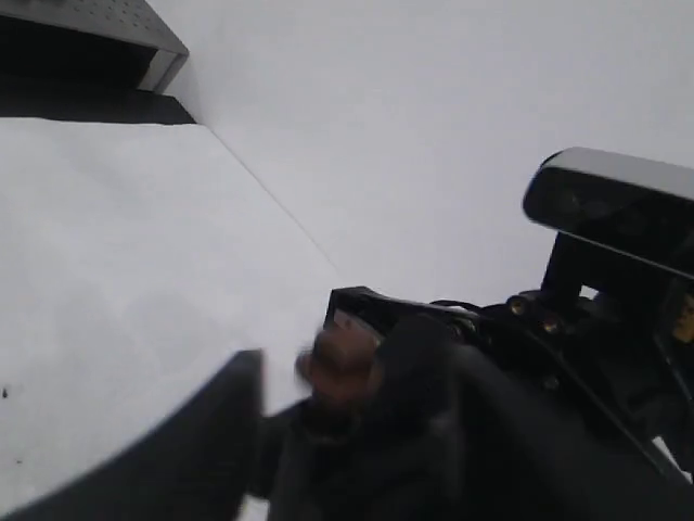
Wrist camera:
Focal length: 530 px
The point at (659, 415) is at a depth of 16.3 centimeters.
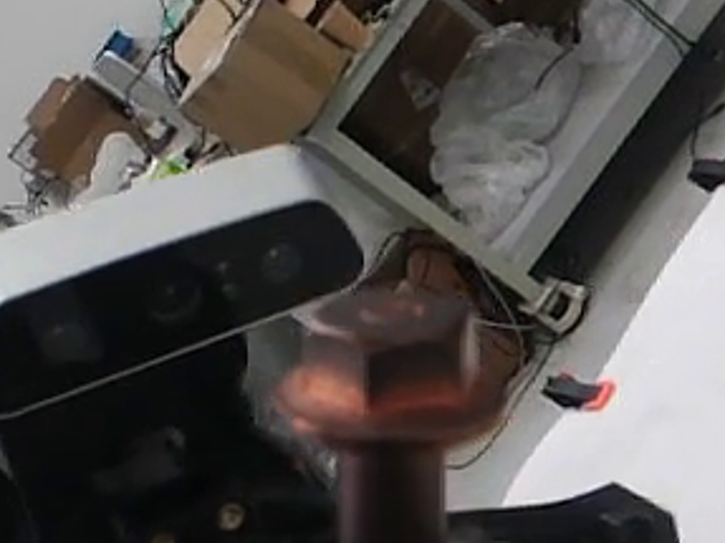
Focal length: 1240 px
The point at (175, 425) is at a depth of 27.9 centimeters.
